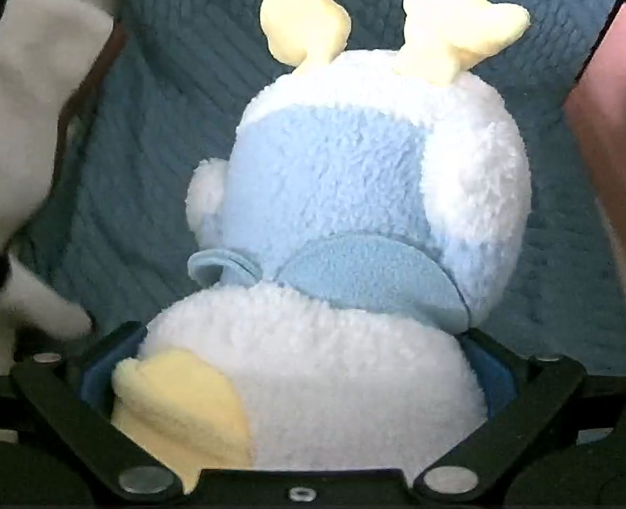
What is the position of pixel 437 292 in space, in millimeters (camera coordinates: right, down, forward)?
(28, 9, 116)

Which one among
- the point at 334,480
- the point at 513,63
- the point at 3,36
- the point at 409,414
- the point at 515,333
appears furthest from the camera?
the point at 513,63

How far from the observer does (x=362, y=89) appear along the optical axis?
0.428 feet

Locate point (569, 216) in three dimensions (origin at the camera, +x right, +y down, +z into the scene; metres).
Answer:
(0.181, -0.024, 0.341)

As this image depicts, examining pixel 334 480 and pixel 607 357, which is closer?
pixel 334 480

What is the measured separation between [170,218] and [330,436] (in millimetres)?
233

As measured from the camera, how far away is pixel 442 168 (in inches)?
4.75

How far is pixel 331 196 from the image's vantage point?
121mm

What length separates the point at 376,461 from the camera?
90 mm

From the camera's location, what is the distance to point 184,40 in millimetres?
336

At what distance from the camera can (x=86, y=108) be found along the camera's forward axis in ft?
1.019

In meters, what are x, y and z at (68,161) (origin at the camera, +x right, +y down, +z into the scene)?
(-0.148, -0.054, 0.291)

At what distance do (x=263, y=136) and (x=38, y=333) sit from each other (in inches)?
6.93

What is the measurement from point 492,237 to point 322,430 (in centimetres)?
6.2

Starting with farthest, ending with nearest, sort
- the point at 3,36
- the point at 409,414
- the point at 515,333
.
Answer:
the point at 515,333
the point at 3,36
the point at 409,414

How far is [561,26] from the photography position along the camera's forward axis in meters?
0.356

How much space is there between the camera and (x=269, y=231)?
124mm

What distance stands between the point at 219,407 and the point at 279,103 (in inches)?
3.16

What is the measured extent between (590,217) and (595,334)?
9.3cm

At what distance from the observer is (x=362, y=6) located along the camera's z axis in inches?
13.48

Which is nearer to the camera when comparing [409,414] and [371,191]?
[409,414]

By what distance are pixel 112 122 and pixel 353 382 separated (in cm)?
28.0

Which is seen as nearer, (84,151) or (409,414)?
(409,414)
